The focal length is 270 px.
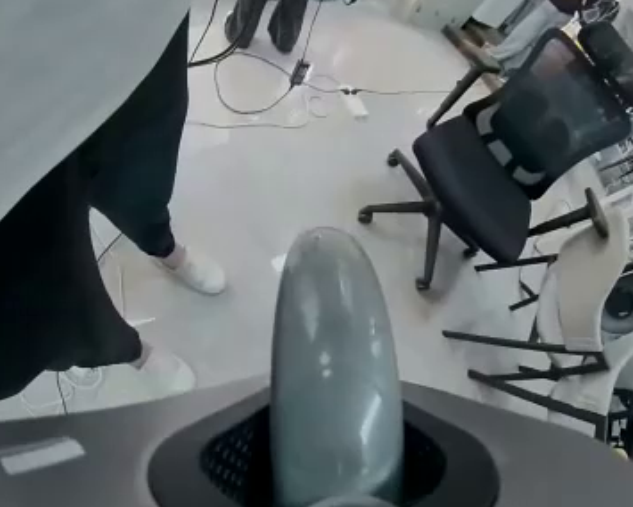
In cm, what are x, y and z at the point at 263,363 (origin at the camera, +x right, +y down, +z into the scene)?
(-18.0, 36.6, 86.4)

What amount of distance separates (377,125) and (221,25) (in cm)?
109.2

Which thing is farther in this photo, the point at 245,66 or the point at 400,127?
the point at 400,127

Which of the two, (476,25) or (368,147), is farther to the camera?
(476,25)

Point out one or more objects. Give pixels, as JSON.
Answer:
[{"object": "grey handle", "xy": [334, 331]}]

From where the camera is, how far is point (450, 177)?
0.74 m

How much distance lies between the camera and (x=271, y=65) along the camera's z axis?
4.114 feet

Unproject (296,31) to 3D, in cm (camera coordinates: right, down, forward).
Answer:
(-12.0, -119.2, 120.1)

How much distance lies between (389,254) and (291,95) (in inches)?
35.81

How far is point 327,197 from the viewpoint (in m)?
1.12

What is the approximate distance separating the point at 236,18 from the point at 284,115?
62.7 cm

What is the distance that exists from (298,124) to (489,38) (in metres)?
2.80

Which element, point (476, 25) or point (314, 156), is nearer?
point (314, 156)

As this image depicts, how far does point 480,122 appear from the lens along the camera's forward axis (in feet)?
3.13

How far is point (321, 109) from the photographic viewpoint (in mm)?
1254

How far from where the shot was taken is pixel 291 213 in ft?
3.43

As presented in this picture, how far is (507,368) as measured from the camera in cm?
116.5

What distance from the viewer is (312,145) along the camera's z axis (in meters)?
1.17
